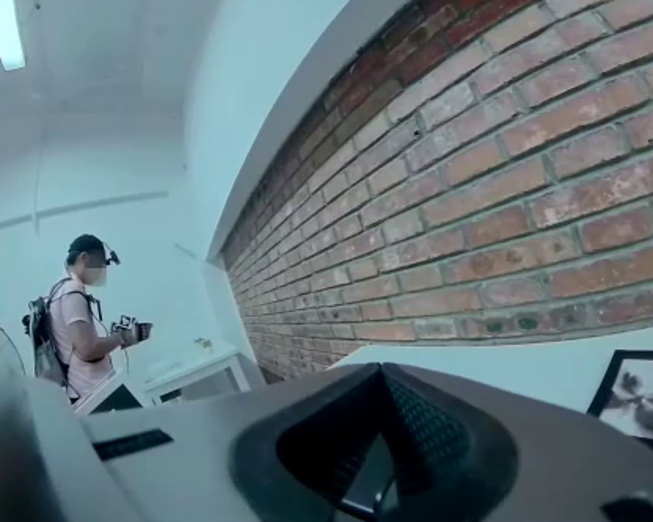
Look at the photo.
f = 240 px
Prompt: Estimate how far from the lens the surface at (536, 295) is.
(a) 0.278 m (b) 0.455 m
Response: a

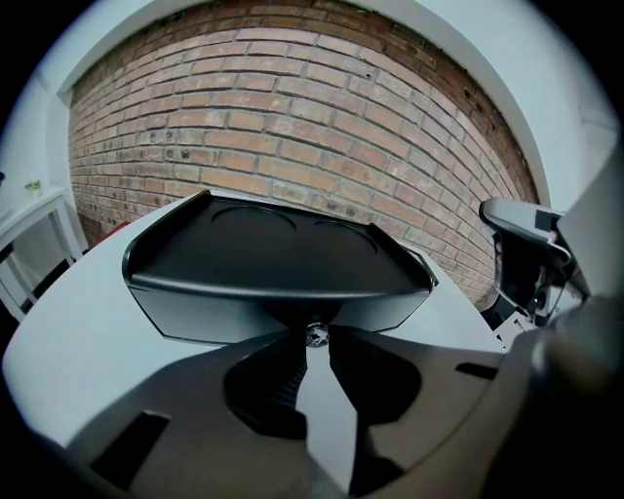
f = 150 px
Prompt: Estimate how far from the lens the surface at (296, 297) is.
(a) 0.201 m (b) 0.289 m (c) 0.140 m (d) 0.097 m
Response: d

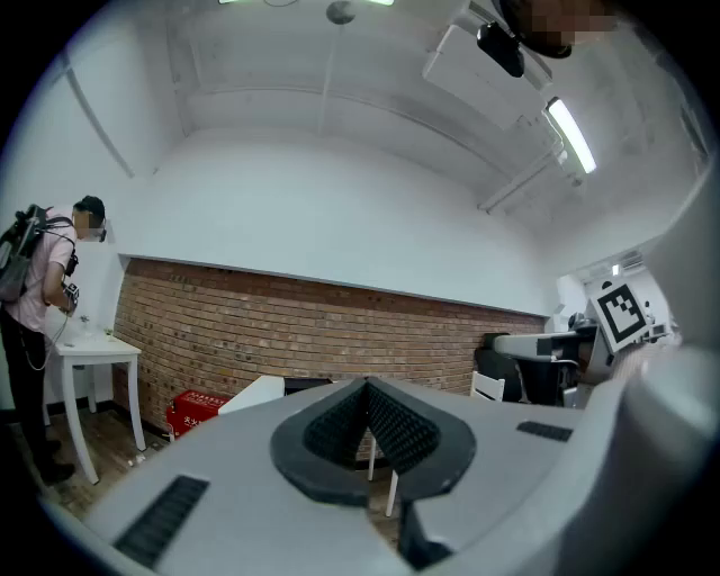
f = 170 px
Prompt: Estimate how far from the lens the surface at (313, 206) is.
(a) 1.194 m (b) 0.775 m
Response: a

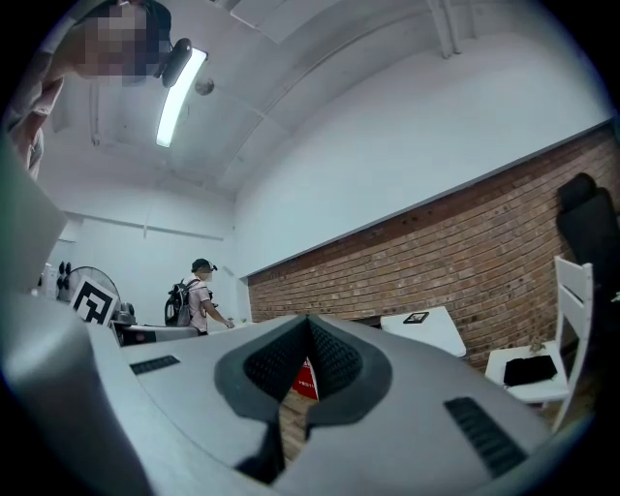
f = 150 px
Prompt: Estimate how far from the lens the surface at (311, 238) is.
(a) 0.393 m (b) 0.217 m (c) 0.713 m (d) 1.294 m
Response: d

